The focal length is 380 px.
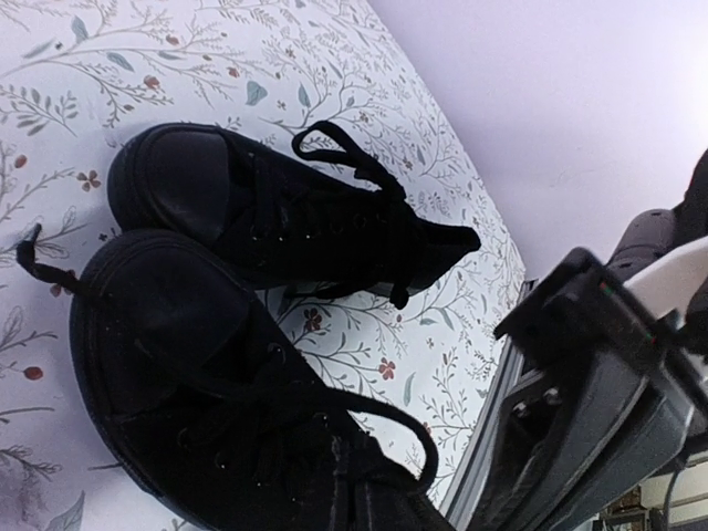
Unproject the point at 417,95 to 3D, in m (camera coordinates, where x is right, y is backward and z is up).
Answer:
(0.108, -0.563, 0.265)

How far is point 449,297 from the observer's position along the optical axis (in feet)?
1.239

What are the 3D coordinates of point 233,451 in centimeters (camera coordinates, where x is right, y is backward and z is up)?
(-4.1, -11.7, -6.8)

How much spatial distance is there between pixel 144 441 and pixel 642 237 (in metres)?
0.235

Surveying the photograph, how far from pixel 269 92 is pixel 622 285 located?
0.922 feet

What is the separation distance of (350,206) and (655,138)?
619 millimetres

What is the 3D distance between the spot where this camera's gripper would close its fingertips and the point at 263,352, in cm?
5.6

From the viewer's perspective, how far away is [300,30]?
0.366 meters

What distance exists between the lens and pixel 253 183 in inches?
6.91

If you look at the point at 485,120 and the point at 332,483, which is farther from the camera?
the point at 485,120

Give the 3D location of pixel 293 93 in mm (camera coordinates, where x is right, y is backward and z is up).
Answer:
(-51, -310, 148)

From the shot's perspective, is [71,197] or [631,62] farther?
[631,62]

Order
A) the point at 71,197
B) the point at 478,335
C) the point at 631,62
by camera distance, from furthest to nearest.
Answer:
1. the point at 631,62
2. the point at 478,335
3. the point at 71,197

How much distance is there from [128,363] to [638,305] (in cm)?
17.2

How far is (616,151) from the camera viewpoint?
52.8 cm

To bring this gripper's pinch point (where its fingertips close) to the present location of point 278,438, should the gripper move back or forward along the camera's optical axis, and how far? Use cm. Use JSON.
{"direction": "forward", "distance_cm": 3.2}

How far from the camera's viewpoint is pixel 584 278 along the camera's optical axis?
108 mm

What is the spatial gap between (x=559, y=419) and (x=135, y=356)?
0.435 ft

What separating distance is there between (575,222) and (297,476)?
0.670 metres

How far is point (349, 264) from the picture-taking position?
21.1 centimetres

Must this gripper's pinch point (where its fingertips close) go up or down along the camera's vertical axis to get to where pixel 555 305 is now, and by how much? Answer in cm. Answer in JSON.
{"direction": "up", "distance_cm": 3.7}

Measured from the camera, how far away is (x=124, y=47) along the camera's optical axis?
192 mm

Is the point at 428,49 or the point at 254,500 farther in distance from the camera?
the point at 428,49

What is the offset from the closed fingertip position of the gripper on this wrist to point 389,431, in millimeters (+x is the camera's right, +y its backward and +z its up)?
(27, -150, -68)

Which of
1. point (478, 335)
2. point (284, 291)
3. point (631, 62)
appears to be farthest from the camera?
point (631, 62)

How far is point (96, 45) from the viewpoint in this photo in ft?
0.574

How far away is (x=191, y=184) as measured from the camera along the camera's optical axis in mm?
154
